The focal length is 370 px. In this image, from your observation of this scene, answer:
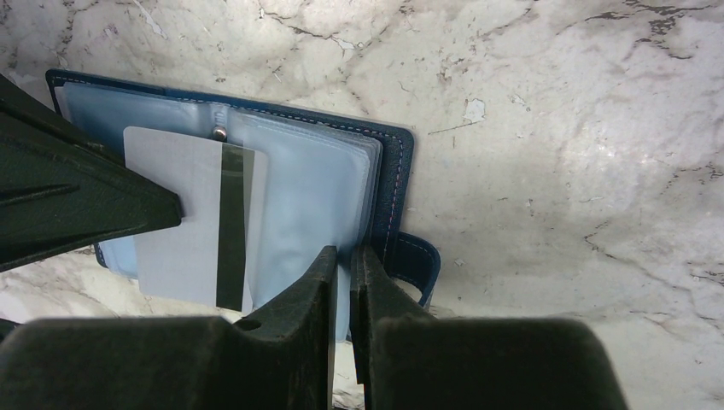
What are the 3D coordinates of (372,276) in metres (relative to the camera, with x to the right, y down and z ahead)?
(0.002, 0.020, 0.106)

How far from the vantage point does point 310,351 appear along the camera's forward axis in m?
0.062

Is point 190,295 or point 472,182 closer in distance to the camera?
point 472,182

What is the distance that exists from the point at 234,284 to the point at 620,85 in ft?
0.541

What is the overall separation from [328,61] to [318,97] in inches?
0.53

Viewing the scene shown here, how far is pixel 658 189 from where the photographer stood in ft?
0.375

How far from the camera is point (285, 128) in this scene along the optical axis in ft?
0.445

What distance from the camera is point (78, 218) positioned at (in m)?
0.137

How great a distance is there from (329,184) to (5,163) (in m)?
0.106

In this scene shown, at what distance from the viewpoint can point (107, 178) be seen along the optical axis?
134 mm

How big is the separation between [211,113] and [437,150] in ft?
0.293

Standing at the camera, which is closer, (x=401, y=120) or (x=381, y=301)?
(x=381, y=301)

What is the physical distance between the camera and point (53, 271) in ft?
0.773

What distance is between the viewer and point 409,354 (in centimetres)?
3.2

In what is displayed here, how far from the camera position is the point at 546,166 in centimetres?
12.2

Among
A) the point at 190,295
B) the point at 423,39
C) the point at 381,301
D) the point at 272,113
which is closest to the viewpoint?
the point at 381,301

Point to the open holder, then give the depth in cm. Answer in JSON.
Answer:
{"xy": [394, 189], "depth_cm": 13.9}

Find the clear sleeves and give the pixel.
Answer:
(317, 189)

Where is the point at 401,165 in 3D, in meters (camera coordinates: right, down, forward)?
(0.013, -0.015, 0.135)
